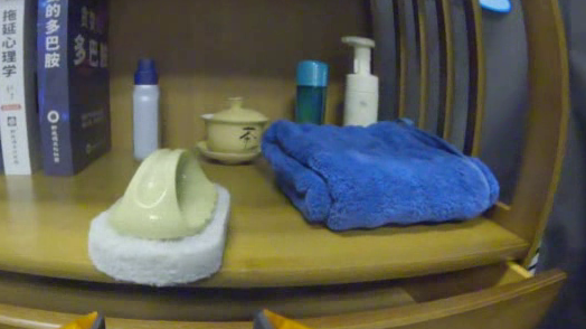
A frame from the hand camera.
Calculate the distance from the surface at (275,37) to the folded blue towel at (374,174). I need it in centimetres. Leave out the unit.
34.6
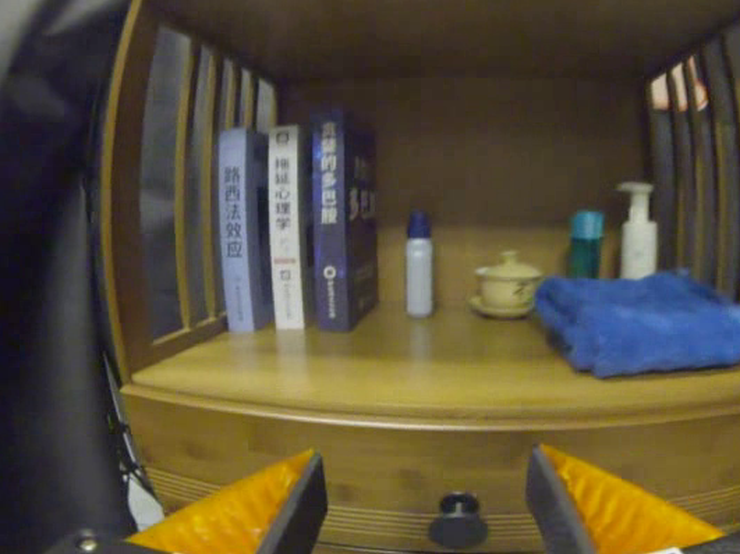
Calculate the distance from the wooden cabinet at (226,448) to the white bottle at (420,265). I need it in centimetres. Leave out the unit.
32.8
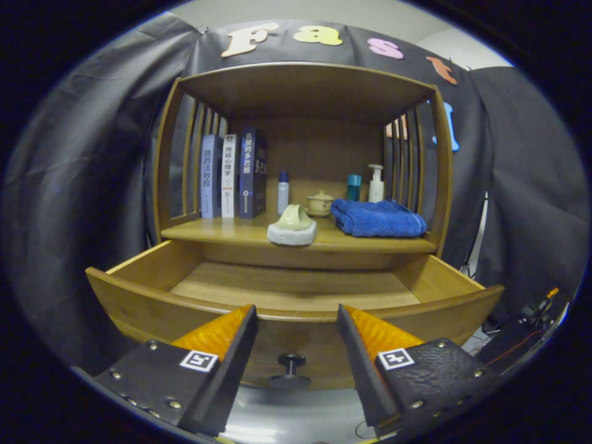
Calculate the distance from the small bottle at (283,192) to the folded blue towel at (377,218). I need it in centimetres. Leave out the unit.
29.3
